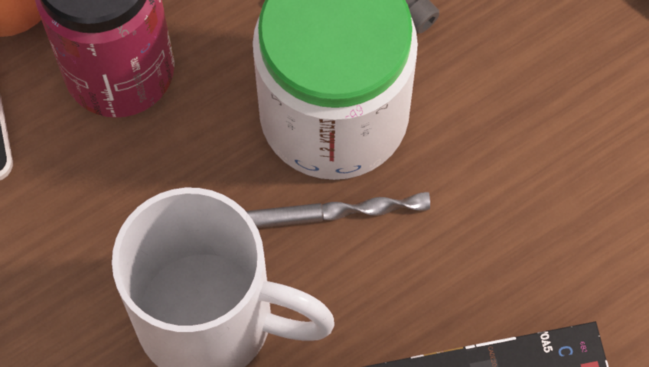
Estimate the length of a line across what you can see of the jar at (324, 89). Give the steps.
Real size: about 8.0 cm
Edges: (257, 89), (412, 89)
Size in pixels = 412 - 257 = 155 px
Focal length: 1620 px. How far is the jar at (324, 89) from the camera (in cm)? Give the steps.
Distance from the camera = focal length * real size / size in pixels = 1620 * 8.0 / 155 = 83.6 cm
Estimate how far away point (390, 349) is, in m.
0.865
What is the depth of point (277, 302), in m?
0.786
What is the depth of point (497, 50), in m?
0.926
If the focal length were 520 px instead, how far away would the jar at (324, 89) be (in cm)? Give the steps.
Distance from the camera = focal length * real size / size in pixels = 520 * 8.0 / 155 = 26.8 cm
